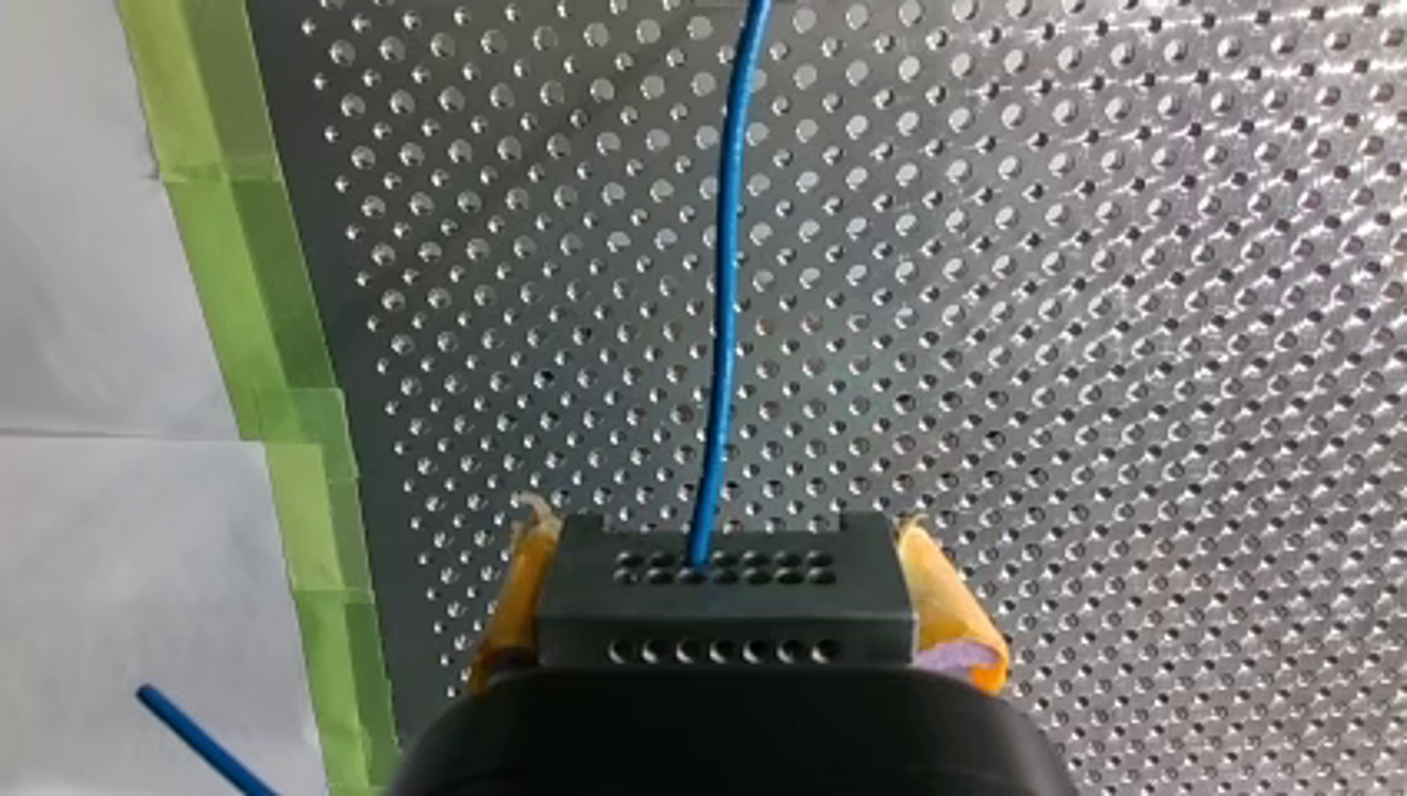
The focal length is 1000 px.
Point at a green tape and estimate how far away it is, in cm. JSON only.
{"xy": [187, 34], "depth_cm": 39.0}
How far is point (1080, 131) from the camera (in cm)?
39.5
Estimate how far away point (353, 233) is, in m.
0.420
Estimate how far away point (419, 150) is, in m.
0.405
